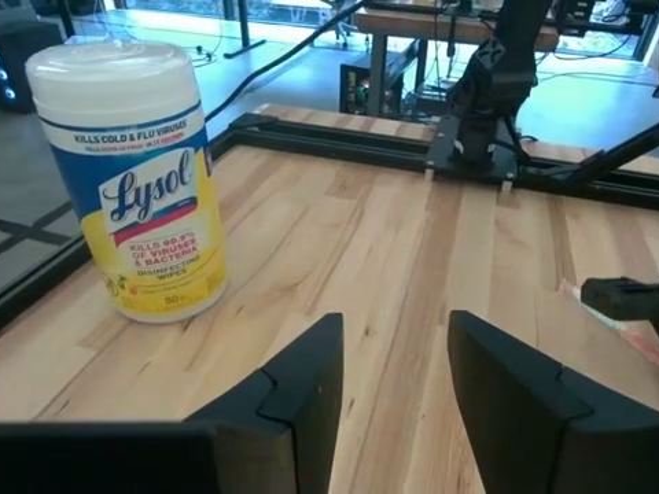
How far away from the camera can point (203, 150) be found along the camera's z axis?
0.351 metres

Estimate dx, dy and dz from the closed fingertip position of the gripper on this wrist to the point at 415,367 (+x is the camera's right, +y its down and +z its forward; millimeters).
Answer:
(53, 78, 249)

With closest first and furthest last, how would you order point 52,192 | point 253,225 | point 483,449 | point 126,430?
1. point 126,430
2. point 483,449
3. point 253,225
4. point 52,192

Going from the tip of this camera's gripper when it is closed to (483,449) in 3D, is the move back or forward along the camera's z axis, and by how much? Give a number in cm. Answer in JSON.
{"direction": "back", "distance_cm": 2.6}

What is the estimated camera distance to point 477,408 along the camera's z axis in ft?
0.279

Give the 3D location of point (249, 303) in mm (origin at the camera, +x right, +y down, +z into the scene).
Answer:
(-74, 53, 419)

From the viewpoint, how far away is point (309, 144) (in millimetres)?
680

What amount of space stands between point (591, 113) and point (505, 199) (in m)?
3.014

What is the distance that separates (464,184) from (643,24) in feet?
5.139

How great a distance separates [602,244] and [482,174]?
0.174 metres

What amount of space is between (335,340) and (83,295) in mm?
415

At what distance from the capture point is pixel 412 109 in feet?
8.446

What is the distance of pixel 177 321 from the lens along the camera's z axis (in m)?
0.402

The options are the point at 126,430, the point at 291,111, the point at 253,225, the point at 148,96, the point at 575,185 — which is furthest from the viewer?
the point at 291,111

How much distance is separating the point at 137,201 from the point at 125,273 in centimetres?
7.1

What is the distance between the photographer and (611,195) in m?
0.564

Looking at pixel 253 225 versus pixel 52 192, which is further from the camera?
pixel 52 192

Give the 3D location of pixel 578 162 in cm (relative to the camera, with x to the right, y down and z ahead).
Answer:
(34.1, -11.6, 58.4)

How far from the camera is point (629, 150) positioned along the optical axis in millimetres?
534

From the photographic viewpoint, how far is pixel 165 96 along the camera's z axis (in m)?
0.303

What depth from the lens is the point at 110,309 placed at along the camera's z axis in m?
0.416

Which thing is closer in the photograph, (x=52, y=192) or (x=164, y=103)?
(x=164, y=103)

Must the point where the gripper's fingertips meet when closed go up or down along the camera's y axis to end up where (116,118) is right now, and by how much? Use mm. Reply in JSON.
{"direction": "up", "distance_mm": 102}

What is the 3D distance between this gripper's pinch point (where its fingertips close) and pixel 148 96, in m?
0.258

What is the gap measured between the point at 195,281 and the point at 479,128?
41.4 cm

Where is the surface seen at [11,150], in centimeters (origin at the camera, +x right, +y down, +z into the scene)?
(-190.3, -58.1, 278.3)
